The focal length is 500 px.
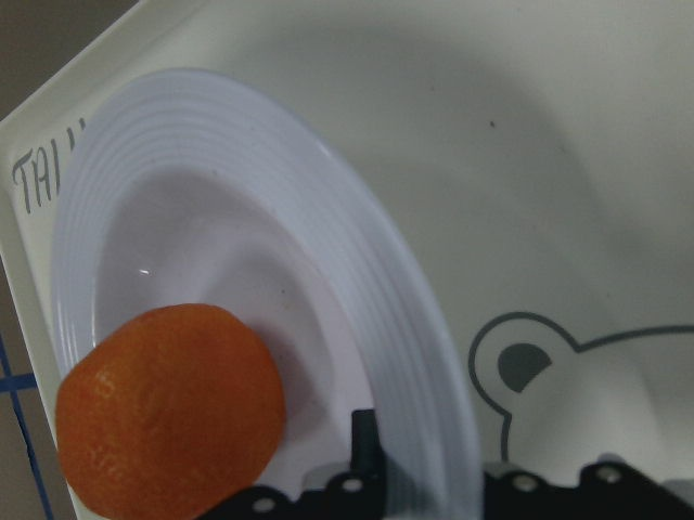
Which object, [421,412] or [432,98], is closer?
[421,412]

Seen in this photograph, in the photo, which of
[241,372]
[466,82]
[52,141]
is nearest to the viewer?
[466,82]

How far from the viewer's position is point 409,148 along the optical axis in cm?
16.9

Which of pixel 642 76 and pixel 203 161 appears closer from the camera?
pixel 642 76

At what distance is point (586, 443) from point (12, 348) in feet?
1.12

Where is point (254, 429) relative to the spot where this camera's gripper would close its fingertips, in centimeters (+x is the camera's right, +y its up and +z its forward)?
(-4.5, -0.1, 1.4)

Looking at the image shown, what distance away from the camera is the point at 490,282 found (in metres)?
0.16

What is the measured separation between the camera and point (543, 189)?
0.15m

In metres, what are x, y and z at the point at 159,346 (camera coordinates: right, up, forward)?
(-0.060, -0.027, 0.160)

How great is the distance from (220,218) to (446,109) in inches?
3.53

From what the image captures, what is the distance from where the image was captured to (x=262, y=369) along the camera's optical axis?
0.612 feet

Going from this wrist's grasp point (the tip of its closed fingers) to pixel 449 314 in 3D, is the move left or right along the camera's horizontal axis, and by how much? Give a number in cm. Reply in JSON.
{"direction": "right", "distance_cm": 2.2}

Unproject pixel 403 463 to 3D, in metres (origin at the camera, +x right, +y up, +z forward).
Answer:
(0.013, -0.048, 0.120)

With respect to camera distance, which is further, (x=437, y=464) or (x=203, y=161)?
(x=203, y=161)

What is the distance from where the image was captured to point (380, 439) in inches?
4.85

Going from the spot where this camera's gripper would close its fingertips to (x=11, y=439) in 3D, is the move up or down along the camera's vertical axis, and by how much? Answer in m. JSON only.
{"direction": "down", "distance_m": 0.069}

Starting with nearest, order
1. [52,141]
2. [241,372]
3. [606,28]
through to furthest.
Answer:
[606,28] → [241,372] → [52,141]

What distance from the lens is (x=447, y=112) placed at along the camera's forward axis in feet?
0.53

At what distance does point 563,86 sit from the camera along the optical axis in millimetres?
142

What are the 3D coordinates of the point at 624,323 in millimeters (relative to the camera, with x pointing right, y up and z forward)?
(78, -18, 142)

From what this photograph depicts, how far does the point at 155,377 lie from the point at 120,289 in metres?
0.07

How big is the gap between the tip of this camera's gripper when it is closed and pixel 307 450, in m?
0.05

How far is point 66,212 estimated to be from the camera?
210 mm

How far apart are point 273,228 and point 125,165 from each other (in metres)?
0.06

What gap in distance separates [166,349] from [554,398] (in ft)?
0.40

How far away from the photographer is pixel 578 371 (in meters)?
0.15
